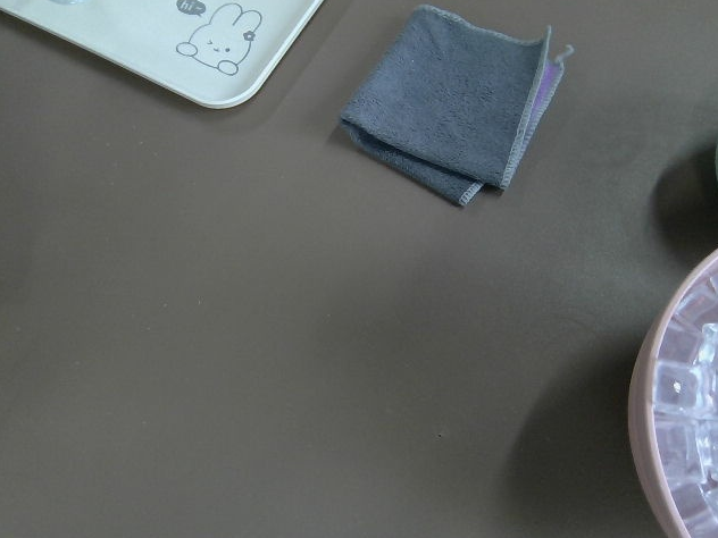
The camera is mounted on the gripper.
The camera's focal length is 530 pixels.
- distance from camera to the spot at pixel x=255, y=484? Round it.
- approximately 12 in
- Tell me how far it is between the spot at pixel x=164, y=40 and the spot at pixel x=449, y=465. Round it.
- approximately 15 in
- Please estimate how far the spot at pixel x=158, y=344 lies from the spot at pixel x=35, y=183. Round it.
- approximately 7 in
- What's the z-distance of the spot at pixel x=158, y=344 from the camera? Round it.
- approximately 14 in
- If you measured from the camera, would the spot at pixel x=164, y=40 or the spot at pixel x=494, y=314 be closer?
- the spot at pixel x=494, y=314
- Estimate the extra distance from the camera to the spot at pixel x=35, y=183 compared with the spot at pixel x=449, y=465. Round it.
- approximately 4 in
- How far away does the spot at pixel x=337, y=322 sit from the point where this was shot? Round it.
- approximately 13 in
